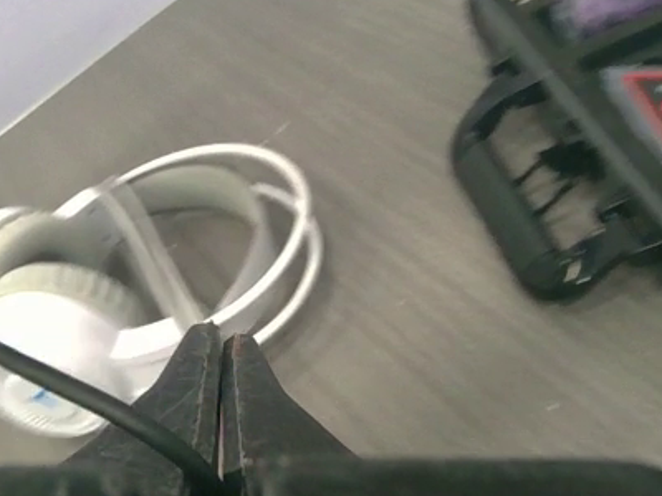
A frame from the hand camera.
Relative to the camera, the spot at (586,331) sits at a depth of 36.4 centimetres.
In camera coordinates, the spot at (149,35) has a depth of 65.8 centimetres.
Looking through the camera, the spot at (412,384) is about 37.4 centimetres away.
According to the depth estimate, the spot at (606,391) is 34.5 centimetres from the camera.
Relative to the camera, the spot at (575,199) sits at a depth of 39.8 centimetres.
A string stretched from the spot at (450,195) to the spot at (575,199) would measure 7.0 centimetres.
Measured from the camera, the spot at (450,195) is 43.8 centimetres away.
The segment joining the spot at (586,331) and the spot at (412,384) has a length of 8.7 centimetres.
